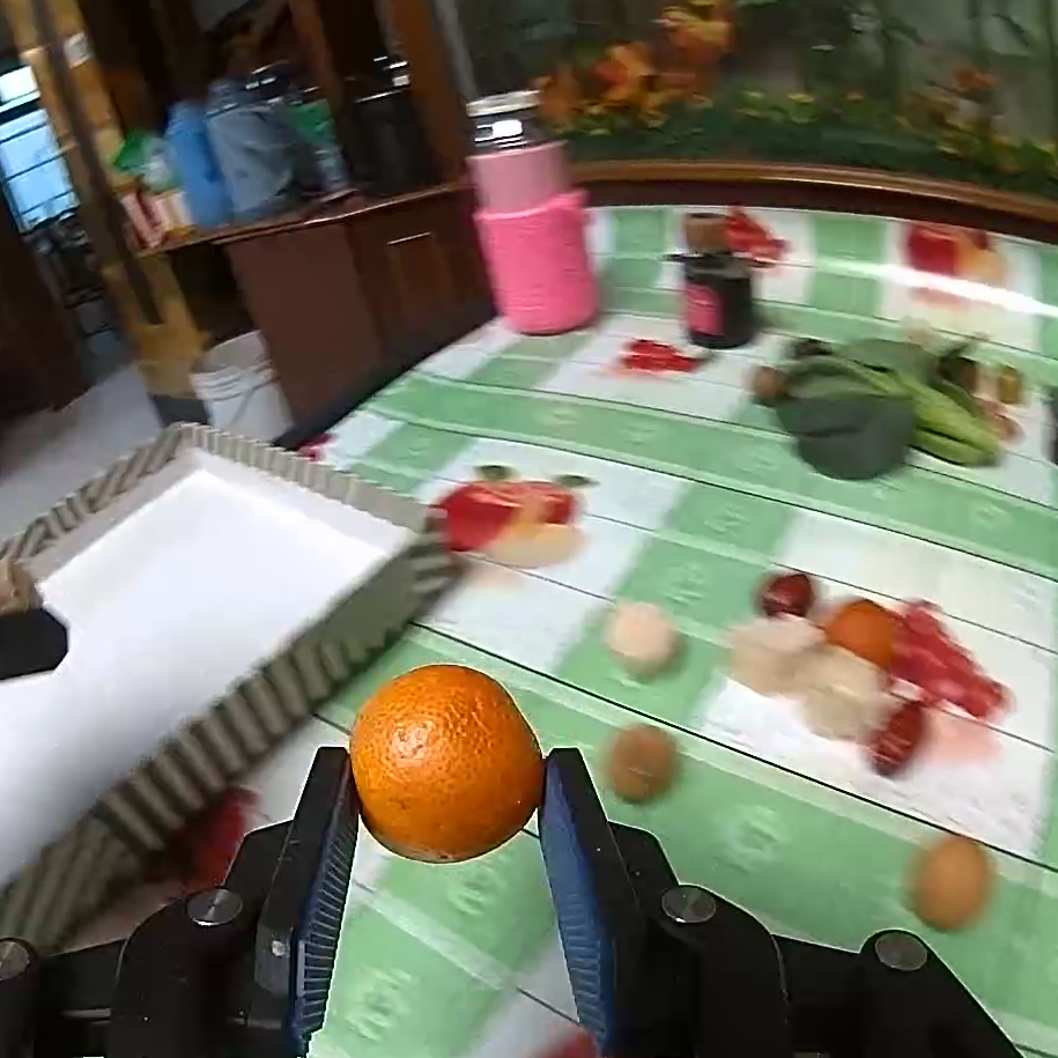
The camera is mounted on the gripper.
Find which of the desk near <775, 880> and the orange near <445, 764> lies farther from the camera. desk
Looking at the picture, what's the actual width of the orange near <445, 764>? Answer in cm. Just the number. 3.1
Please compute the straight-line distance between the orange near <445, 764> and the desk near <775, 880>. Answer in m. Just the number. 0.142
